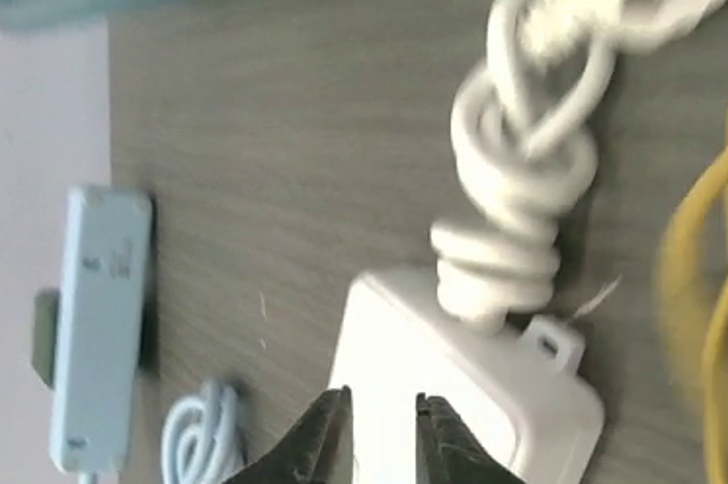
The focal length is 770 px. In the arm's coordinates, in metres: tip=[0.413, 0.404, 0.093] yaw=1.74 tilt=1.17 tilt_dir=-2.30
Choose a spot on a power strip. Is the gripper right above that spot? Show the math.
Power strip: at (514, 385)
Spot straight below the gripper: (538, 394)
Gap right in the image ≈ -0.005 m
Gap up in the image ≈ 0.002 m
Image right, in the arm's axes = (cos(yaw), sin(yaw)) = (cos(1.74), sin(1.74)) = (-0.168, 0.986)
Image up, in the arm's axes = (-sin(yaw), cos(yaw)) = (-0.986, -0.168)
Move = gap right × image right + gap up × image up = -0.005 × (-0.168, 0.986) + 0.002 × (-0.986, -0.168) = (-0.001, -0.005) m
Target = tip + move = (0.413, 0.404) + (-0.001, -0.005) = (0.412, 0.399) m
Length of the move = √((-0.001)² + (-0.005)²) = 0.005 m
Lined up (within 0.02 m)? 0.005 < 0.02, so yes
